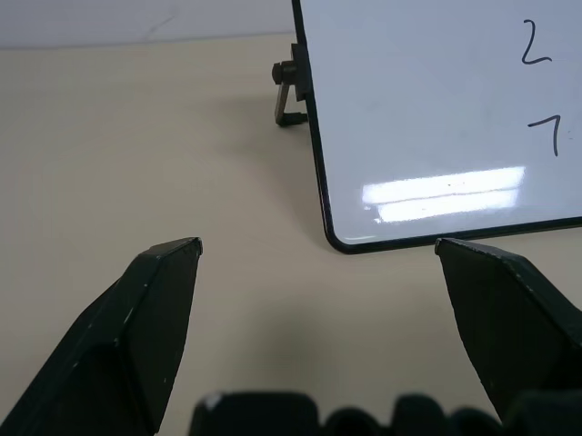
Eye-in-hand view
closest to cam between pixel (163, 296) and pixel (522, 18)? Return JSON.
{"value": "pixel (163, 296)"}
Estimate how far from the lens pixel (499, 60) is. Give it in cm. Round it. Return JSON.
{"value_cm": 22}
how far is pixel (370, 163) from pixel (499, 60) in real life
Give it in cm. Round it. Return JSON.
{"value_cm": 11}
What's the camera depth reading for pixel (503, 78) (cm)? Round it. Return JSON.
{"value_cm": 22}
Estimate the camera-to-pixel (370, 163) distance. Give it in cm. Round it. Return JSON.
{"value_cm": 21}
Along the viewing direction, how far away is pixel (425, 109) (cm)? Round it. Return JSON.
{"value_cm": 22}
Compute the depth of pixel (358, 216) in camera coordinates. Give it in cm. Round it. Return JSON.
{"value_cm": 21}
